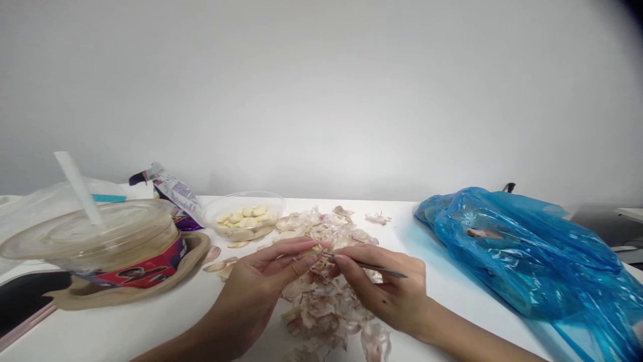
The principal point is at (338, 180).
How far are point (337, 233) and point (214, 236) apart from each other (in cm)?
22.5

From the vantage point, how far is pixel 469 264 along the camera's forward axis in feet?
0.854

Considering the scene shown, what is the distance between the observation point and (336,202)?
1.501 feet

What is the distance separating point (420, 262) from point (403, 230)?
0.790 ft

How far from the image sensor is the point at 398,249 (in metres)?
0.310

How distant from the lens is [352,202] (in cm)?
47.2

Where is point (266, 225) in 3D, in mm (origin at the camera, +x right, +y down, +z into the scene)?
(-126, 104, 277)

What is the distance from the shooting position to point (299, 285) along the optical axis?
216 millimetres

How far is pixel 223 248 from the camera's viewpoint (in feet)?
0.881

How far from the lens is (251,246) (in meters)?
0.277

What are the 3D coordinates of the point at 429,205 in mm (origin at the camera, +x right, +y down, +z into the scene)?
(221, 83, 389)

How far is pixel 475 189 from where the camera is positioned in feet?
1.271

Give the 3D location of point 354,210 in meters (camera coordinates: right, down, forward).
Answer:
(0.042, 0.105, 0.418)

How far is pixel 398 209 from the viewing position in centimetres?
45.8
